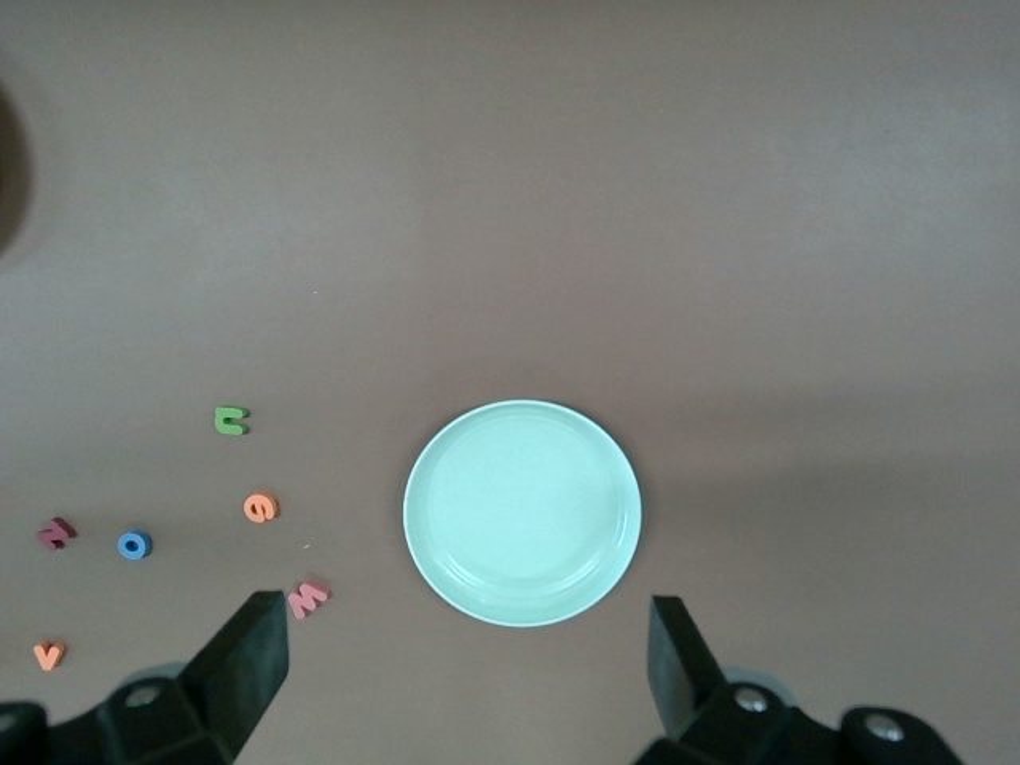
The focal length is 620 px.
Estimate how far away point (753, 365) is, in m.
0.517
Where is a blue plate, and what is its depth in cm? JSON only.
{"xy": [521, 501], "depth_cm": 53.5}
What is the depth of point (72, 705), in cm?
57.7
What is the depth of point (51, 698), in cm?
57.5
